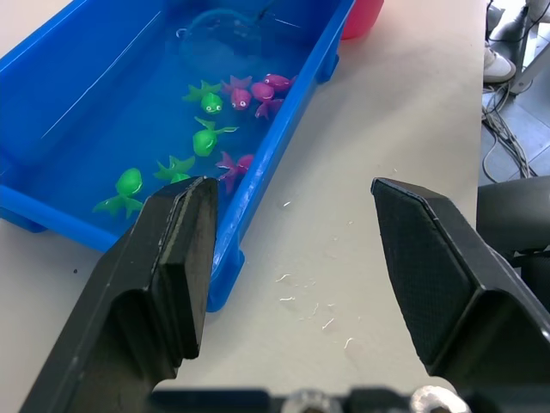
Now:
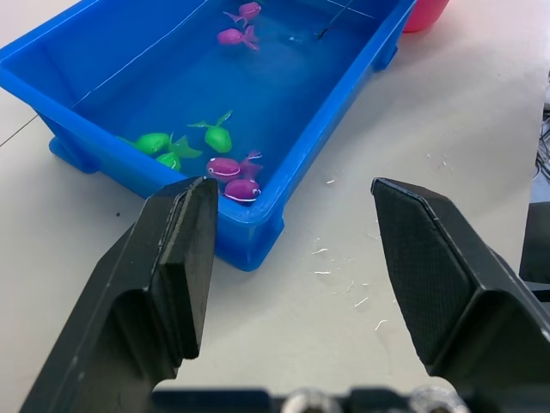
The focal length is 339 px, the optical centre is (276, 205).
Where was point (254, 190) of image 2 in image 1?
hidden
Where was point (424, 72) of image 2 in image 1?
[367, 78]
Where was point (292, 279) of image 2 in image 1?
[258, 311]
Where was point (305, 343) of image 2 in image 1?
[278, 375]
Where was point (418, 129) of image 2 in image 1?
[367, 138]
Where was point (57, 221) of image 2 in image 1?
[9, 290]
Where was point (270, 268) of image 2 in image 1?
[235, 303]
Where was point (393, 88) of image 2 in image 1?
[338, 98]
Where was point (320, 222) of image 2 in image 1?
[280, 248]
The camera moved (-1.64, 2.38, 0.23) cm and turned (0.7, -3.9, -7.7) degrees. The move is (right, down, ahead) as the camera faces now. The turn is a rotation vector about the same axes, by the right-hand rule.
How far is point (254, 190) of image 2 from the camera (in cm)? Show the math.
In image 1: hidden, so can't triangulate
Depth ~ 22.9 cm
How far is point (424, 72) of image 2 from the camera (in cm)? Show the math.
In image 1: (367, 78)
Lens distortion: small
Without the rotation = (367, 78) rotated by (-0.7, 3.9, 7.7) degrees = (408, 95)
Parallax in y = 95 - 72 = 23 px
Pixels from centre = 95 - 205 = -110 px
Depth = (focal length * move down - pixels from centre * move ahead) / parallax = (339 * 2.38 - (-110) * 0.23) / 23 = (806.82 - (-25.3)) / 23 = 832.12 / 23 = 36.2 cm
